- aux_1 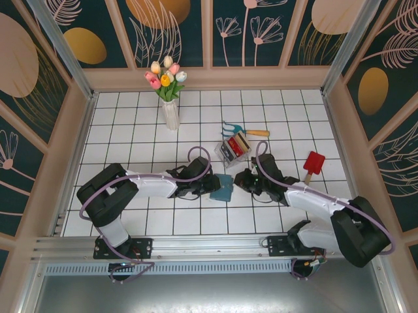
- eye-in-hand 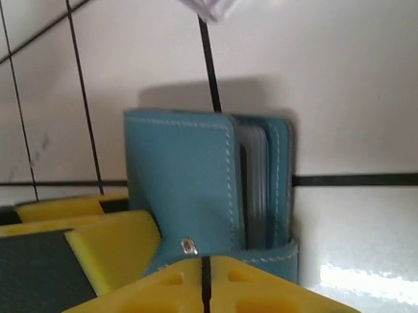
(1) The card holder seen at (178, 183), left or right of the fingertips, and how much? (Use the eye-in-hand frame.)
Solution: left 1.0 centimetres
